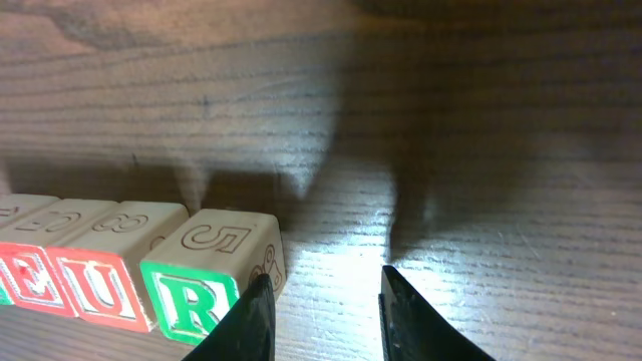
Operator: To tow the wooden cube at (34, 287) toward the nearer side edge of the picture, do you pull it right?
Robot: no
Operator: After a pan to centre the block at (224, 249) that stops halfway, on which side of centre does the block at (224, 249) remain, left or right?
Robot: left
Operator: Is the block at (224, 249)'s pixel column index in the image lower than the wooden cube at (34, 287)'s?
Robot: no
